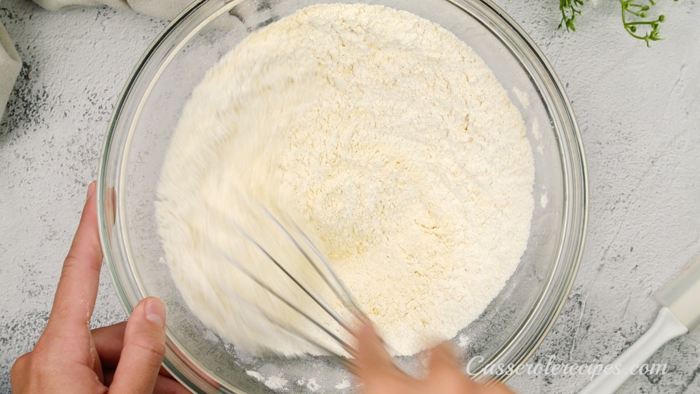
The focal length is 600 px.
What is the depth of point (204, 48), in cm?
32.3
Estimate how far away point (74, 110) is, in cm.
34.6
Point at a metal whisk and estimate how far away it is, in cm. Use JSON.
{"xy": [307, 289], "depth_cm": 31.6}
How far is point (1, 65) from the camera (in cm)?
32.7
